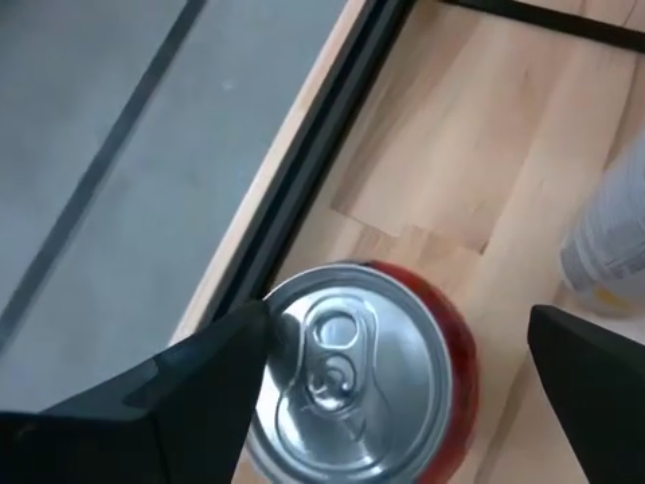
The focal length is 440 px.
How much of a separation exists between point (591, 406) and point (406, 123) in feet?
0.603

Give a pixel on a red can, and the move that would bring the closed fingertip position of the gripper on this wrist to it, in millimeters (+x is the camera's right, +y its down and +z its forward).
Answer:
(364,370), offset (-10, 8, -12)

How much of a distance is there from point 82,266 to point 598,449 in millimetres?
1409

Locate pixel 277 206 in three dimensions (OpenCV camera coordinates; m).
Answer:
(-0.023, -0.019, 0.235)

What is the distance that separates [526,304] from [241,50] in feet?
4.096

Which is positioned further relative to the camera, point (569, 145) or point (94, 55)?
point (94, 55)

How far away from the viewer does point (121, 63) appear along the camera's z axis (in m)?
1.411

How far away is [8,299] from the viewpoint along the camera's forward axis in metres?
1.369

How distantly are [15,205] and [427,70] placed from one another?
61.46 inches

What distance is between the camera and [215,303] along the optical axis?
0.232 m

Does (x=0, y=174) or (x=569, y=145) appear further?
(x=0, y=174)

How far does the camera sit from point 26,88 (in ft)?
4.970

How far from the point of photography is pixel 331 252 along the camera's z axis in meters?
0.232

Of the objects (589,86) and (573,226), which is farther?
(589,86)

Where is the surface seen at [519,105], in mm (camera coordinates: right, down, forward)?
(102, -71, 217)

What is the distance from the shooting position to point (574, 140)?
206mm

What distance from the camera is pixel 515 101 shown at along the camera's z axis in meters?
0.218

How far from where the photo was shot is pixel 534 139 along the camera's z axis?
21.2 centimetres
